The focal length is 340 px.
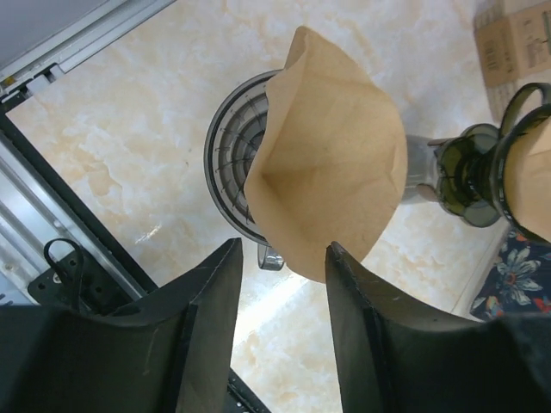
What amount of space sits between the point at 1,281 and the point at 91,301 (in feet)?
0.30

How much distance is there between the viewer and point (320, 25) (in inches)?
15.78

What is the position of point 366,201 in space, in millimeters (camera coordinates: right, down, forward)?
(50, -3, 193)

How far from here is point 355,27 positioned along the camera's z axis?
1.346ft

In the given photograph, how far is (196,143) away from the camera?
0.39m

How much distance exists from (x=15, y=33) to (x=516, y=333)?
47.1 centimetres

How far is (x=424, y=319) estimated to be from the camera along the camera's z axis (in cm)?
6.6

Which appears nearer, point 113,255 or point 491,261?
point 113,255

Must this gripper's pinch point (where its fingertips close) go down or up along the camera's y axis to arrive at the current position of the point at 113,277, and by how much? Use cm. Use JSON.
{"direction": "down", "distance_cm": 6.1}

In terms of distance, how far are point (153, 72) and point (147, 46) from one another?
2.8cm

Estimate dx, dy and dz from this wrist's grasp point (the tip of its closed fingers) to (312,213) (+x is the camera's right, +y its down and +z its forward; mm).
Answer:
(18, -15, 50)

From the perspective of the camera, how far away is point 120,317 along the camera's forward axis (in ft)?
0.21

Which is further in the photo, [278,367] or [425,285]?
[425,285]

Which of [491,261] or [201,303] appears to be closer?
[201,303]

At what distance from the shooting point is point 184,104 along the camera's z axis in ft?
1.24

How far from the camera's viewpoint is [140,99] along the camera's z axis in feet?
1.20

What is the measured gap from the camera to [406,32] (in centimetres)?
42.5

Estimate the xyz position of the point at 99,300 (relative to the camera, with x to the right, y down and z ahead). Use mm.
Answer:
(-202, 105, 373)

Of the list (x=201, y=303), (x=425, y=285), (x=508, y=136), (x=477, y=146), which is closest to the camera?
(x=201, y=303)

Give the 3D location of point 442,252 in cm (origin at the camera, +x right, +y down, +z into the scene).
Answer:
(23.0, 6.5, 47.5)

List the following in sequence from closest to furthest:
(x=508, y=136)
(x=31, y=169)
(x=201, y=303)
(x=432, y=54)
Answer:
(x=201, y=303), (x=508, y=136), (x=31, y=169), (x=432, y=54)

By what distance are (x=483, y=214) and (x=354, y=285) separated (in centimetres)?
27.8

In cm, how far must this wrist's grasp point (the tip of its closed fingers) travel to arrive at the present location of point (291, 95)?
7.7

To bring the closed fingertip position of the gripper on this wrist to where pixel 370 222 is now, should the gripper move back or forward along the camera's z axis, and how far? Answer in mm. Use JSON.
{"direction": "forward", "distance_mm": 40}

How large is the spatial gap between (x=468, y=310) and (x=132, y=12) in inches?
22.65

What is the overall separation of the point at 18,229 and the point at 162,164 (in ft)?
0.54

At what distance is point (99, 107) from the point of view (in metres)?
0.36
